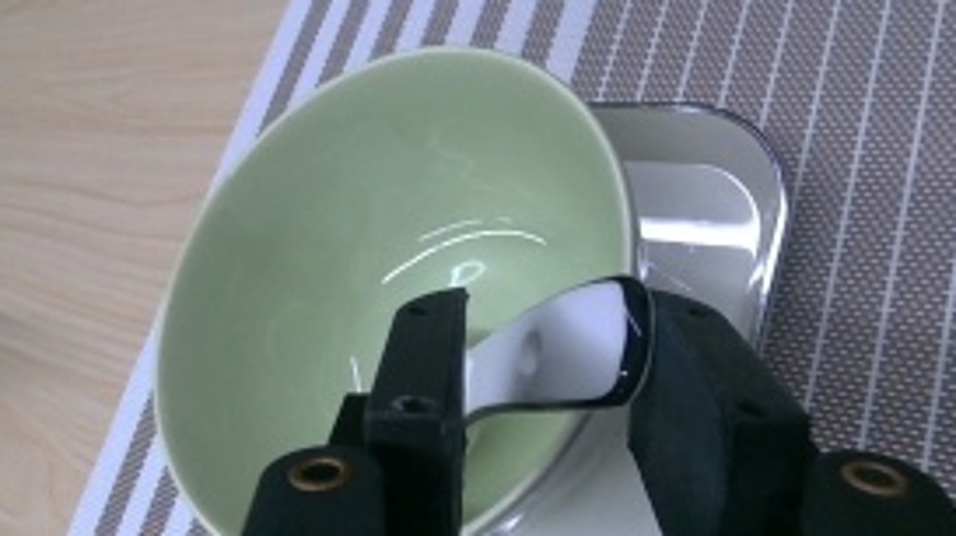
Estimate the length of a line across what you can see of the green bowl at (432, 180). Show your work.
Physical size ≈ 12.1 cm
Edges: (154, 399), (585, 105)
Size in the image = sqrt((585 - 154)^2 + (399 - 105)^2) = 522 px
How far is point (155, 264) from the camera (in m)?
0.32
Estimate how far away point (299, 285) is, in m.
0.21
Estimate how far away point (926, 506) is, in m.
0.06
